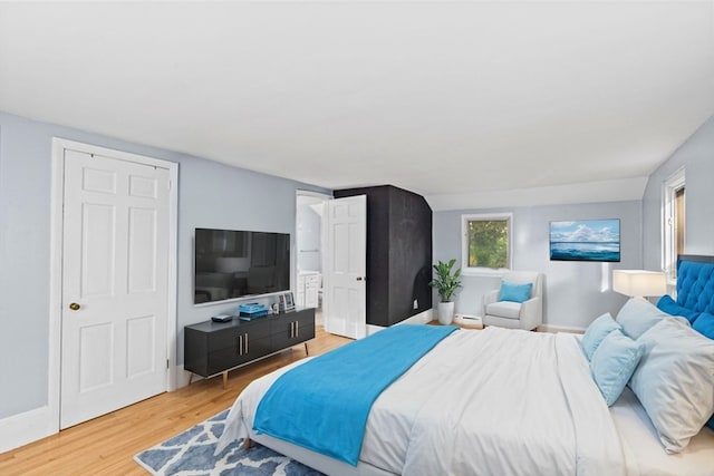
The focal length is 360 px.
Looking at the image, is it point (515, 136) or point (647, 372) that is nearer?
point (647, 372)

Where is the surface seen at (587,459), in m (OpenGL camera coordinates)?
(0.93, -0.90, -1.44)

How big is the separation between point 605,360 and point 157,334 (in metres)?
3.50

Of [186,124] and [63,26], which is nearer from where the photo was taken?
[63,26]

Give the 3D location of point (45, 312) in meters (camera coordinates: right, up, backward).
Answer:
(-2.29, -0.55, -2.62)

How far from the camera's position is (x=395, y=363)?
240 cm

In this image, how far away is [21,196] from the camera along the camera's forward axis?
8.24 feet

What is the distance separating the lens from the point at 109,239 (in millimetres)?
2996

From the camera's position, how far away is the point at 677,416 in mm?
1508

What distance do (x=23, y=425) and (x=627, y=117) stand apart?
4730 millimetres

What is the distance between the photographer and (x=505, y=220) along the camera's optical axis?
6051 millimetres

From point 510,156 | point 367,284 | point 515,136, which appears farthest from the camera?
point 367,284

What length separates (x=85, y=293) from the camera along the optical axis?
9.36 feet

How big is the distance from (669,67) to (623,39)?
0.50 metres

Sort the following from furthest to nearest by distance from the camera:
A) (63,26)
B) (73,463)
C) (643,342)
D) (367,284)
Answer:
(367,284) > (73,463) > (643,342) > (63,26)

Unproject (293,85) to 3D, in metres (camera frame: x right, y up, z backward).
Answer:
(-0.35, 0.86, -2.01)

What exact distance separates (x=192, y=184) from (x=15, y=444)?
2364 mm

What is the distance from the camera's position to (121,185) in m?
3.07

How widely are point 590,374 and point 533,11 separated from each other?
78.2 inches

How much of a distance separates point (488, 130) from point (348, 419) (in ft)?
7.51

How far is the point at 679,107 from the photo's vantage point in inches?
91.4

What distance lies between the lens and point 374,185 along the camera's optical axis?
5219 mm

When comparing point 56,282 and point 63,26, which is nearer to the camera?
point 63,26
